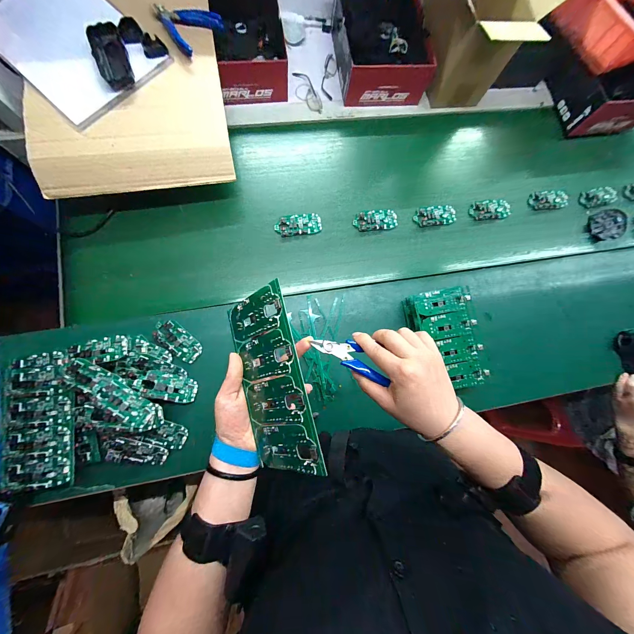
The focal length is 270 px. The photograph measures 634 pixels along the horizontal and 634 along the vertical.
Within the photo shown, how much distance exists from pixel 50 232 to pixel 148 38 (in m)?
0.502

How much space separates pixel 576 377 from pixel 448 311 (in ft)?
1.669

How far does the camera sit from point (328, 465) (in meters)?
0.360

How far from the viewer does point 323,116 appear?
623 millimetres

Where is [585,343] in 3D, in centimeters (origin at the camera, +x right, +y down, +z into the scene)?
(66.9, 6.6, 67.3)

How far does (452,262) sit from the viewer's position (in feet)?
2.000

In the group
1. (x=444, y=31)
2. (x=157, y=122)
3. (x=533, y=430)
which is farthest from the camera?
(x=533, y=430)

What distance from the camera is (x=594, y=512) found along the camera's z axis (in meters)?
0.266

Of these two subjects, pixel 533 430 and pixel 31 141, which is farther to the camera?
pixel 533 430

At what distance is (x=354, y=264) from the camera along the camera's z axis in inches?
23.09

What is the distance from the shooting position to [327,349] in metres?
0.327

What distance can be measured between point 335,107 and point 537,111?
1.688 feet

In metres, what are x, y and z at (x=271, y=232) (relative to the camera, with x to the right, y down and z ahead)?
(-0.100, -0.183, 0.588)

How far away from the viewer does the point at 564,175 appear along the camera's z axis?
0.675 meters

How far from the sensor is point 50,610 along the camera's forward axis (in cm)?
70.7

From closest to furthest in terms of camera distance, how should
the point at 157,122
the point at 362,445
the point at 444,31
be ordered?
the point at 362,445 < the point at 157,122 < the point at 444,31

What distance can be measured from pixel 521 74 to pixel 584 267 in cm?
49.4

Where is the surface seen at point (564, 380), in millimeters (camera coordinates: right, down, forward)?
(695, 179, 760)

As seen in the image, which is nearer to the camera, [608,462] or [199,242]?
[199,242]

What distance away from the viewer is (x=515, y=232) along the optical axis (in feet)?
2.064

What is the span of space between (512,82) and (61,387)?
1.175m

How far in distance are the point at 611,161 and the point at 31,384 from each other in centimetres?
129.6
